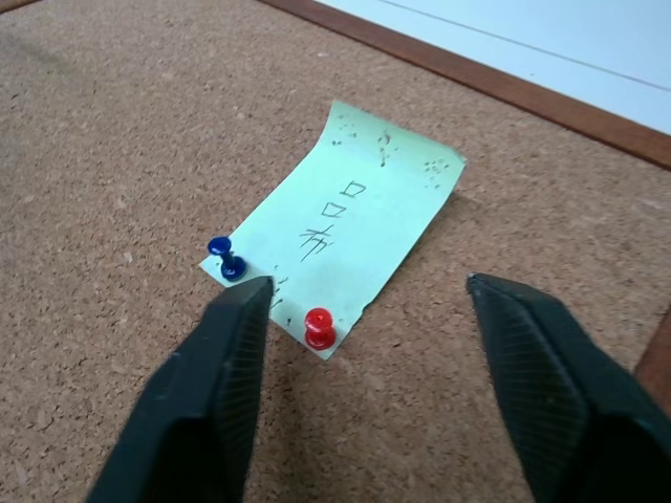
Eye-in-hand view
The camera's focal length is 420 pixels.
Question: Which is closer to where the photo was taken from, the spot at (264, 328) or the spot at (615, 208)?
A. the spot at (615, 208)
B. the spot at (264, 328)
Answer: B.

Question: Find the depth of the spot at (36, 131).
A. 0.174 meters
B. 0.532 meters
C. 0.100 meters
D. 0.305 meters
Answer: A.

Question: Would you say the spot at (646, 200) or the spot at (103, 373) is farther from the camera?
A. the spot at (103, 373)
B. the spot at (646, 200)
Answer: B.

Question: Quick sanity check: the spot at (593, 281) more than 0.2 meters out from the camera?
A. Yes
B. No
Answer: B.

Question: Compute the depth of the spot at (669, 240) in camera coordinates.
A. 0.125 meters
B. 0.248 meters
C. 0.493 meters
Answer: A.

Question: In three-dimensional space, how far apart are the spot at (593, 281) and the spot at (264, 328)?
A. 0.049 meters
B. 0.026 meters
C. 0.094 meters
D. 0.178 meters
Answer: C.

